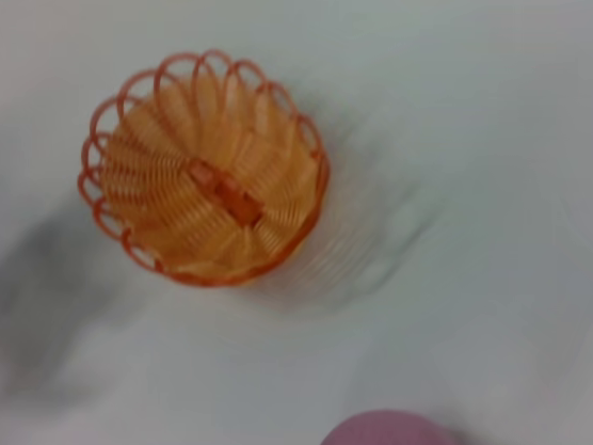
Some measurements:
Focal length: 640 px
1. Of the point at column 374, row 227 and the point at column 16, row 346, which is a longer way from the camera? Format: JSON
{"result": "point at column 16, row 346"}
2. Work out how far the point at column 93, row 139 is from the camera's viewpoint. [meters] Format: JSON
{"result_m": 0.399}
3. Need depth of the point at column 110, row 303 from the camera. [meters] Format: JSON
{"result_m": 0.385}
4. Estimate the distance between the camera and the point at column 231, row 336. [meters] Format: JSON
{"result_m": 0.342}
